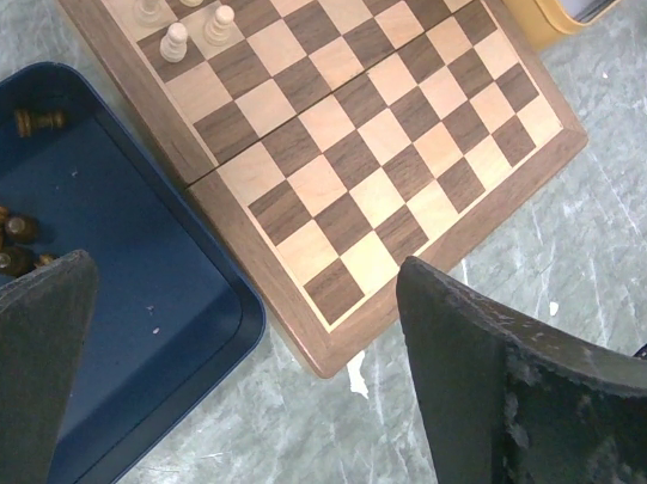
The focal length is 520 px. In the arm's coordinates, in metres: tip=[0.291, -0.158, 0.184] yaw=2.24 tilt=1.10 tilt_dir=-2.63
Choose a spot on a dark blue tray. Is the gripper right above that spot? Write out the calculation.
Dark blue tray: pixel (176, 325)
Going straight down, the gripper lands at: (169, 280)
Gap right in the image ≈ 0.006 m
Gap up in the image ≈ -0.026 m
Image right, in the arm's axes = (cos(yaw), sin(yaw)) = (cos(2.24), sin(2.24)) = (-0.620, 0.784)
Image up, in the arm's axes = (-sin(yaw), cos(yaw)) = (-0.784, -0.620)
Move = gap right × image right + gap up × image up = 0.006 × (-0.620, 0.784) + (-0.026) × (-0.784, -0.620) = (0.017, 0.021) m
Goal = tip + move = (0.291, -0.158) + (0.017, 0.021) = (0.308, -0.137) m
Length of the move = √(0.017² + 0.021²) = 0.027 m
Lined up (within 0.02 m)? 0.027 ≥ 0.02, so no
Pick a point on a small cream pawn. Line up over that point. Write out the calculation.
Small cream pawn: pixel (172, 42)
Going straight down, the gripper lands at: (169, 280)
Gap right in the image ≈ -0.009 m
Gap up in the image ≈ 0.132 m
Image right, in the arm's axes = (cos(yaw), sin(yaw)) = (cos(2.24), sin(2.24)) = (-0.620, 0.784)
Image up, in the arm's axes = (-sin(yaw), cos(yaw)) = (-0.784, -0.620)
Move = gap right × image right + gap up × image up = -0.009 × (-0.620, 0.784) + 0.132 × (-0.784, -0.620) = (-0.098, -0.089) m
Goal = tip + move = (0.291, -0.158) + (-0.098, -0.089) = (0.193, -0.247) m
Length of the move = √((-0.098)² + (-0.089)²) = 0.132 m
Lined up before moving (within 0.02 m)? 0.132 ≥ 0.02, so no
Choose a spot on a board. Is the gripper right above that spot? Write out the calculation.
Board: pixel (360, 132)
Going straight down, the gripper lands at: (169, 280)
Gap right in the image ≈ 0.119 m
Gap up in the image ≈ 0.099 m
Image right, in the arm's axes = (cos(yaw), sin(yaw)) = (cos(2.24), sin(2.24)) = (-0.620, 0.784)
Image up, in the arm's axes = (-sin(yaw), cos(yaw)) = (-0.784, -0.620)
Move = gap right × image right + gap up × image up = 0.119 × (-0.620, 0.784) + 0.099 × (-0.784, -0.620) = (-0.151, 0.032) m
Goal = tip + move = (0.291, -0.158) + (-0.151, 0.032) = (0.140, -0.126) m
Length of the move = √((-0.151)² + 0.032²) = 0.154 m
Lined up (within 0.02 m)? 0.154 ≥ 0.02, so no
